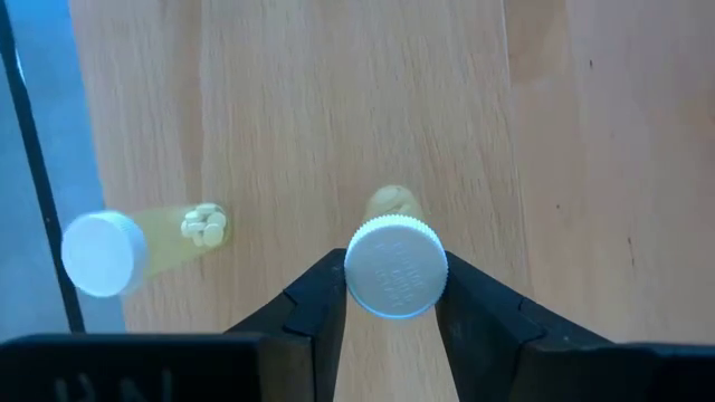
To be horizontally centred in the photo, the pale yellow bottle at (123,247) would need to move right.
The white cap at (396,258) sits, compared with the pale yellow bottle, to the right in the photo.
